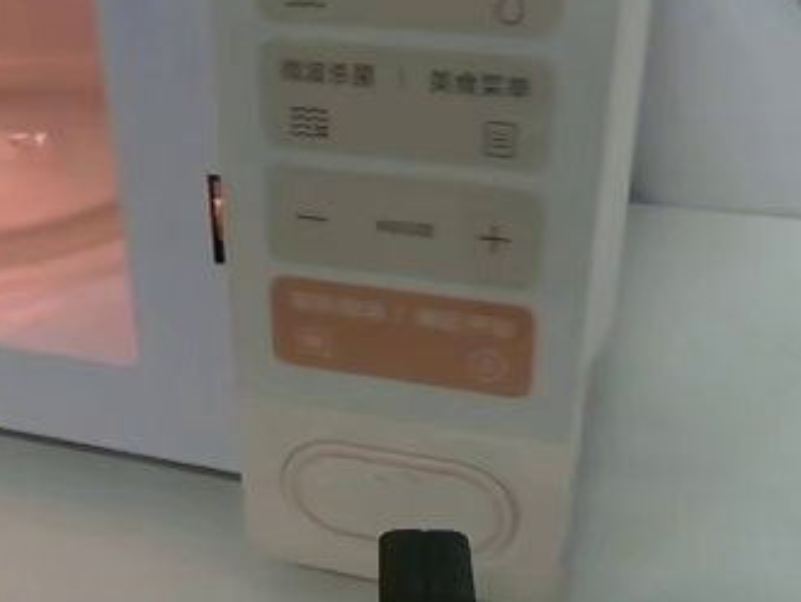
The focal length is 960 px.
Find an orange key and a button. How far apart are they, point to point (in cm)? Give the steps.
Orange key: pixel (399, 338), depth ≈ 21.2 cm
Button: pixel (399, 493), depth ≈ 23.2 cm
Difference in the image plane ≈ 4.0 cm
Depth difference = 23.2 - 21.2 = 2.0 cm
Straight-line distance = √(difference in the image plane² + depth difference²) = √(4.0² + 2.0²) = 4.5 cm
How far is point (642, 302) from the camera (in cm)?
40.8
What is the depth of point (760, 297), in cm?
41.4
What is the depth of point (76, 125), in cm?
45.4
